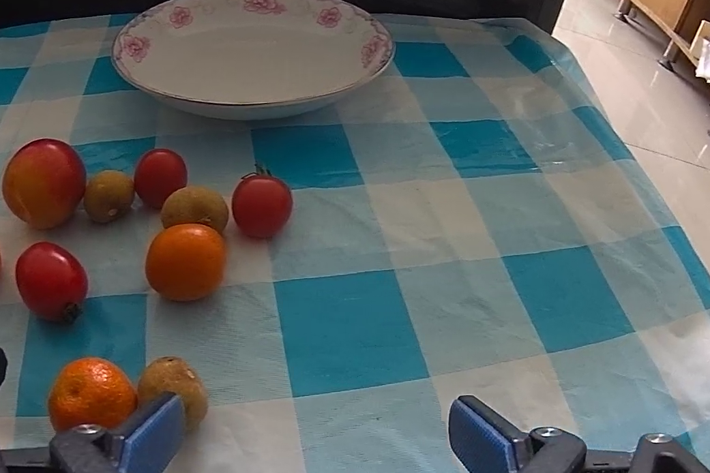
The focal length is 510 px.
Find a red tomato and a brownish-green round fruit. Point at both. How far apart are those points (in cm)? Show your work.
Red tomato: pixel (50, 279), depth ≈ 18.7 cm
Brownish-green round fruit: pixel (202, 206), depth ≈ 21.9 cm
Offset in the image plane ≈ 6.6 cm
Depth offset = 21.9 - 18.7 = 3.2 cm
Straight-line distance = √(offset in the image plane² + depth offset²) = √(6.6² + 3.2²) = 7.3 cm
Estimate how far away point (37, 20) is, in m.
0.379
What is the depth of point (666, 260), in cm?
23.7
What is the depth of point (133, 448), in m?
0.093
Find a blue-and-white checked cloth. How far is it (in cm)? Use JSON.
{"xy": [475, 236], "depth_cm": 24.8}
